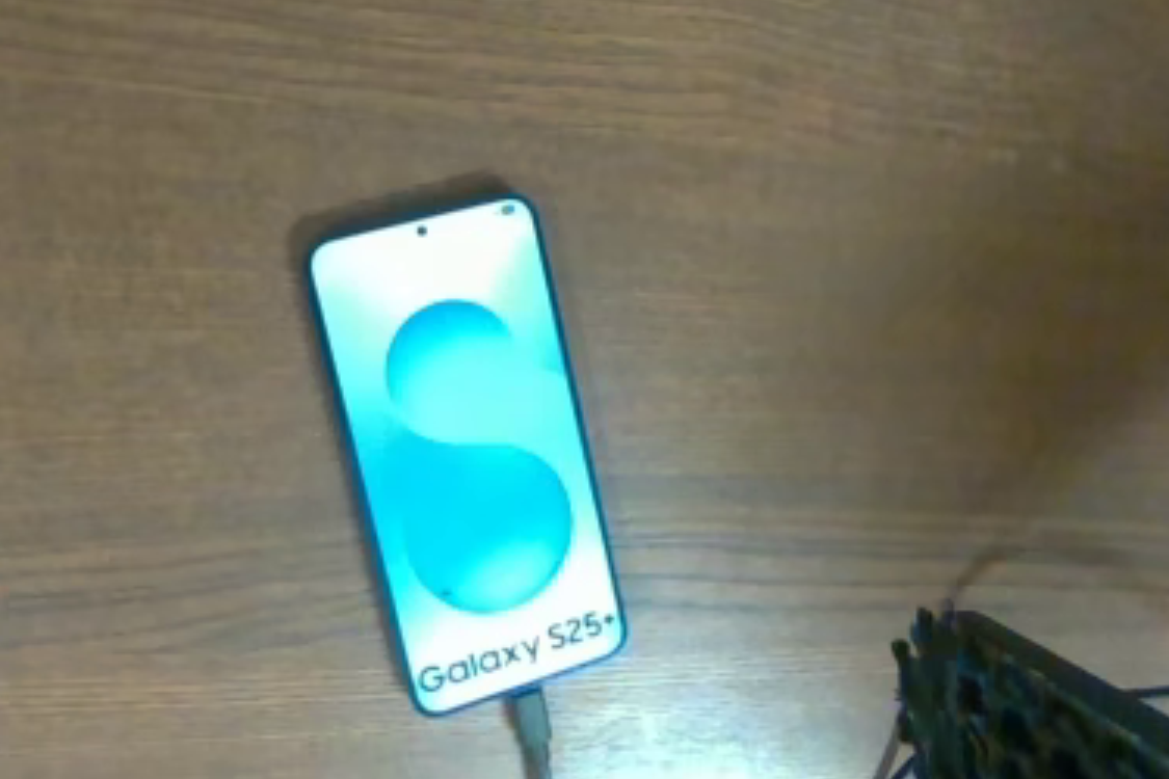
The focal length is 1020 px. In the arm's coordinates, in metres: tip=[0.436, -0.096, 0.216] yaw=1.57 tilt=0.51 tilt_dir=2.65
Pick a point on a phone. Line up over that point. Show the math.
Phone: at (434, 294)
Where the gripper would land: (270, 399)
Gap right in the picture ≈ 0.049 m
Gap up in the picture ≈ 0.033 m
Picture right, in the arm's axes = (cos(yaw), sin(yaw)) = (cos(1.57), sin(1.57)) = (0.001, 1.000)
Picture up, in the arm's axes = (-sin(yaw), cos(yaw)) = (-1.000, 0.001)
Move = gap right · picture right + gap up · picture up = 0.049 · (0.001, 1.000) + 0.033 · (-1.000, 0.001) = (-0.033, 0.049) m
New position = tip + move = (0.436, -0.096) + (-0.033, 0.049) = (0.403, -0.047) m
Length of the move = √((-0.033)² + 0.049²) = 0.059 m
Lined up before moving (within 0.02 m)? 0.059 ≥ 0.02, so no
